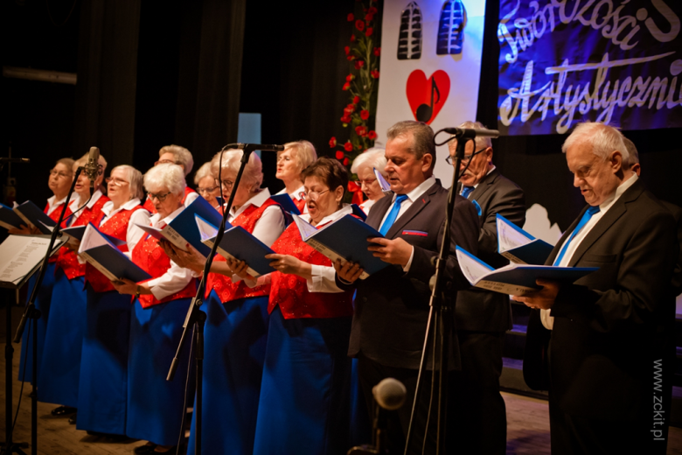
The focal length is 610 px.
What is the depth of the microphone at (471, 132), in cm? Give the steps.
Edges: (437, 131), (499, 134)
Actual span across the line of sight ≈ 16.8 cm
Span in the image = √((499 − 437)² + (134 − 131)²) = 62 px
Depth = focal length × actual span ÷ span in the image = 610 × 16.8 ÷ 62 = 165.3 cm
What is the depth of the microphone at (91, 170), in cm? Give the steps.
Edges: (91, 146), (91, 188)
Actual span across the line of sight ≈ 19.2 cm
Span in the image = 188 − 146 = 42 px
Depth = focal length × actual span ÷ span in the image = 610 × 19.2 ÷ 42 = 278.9 cm
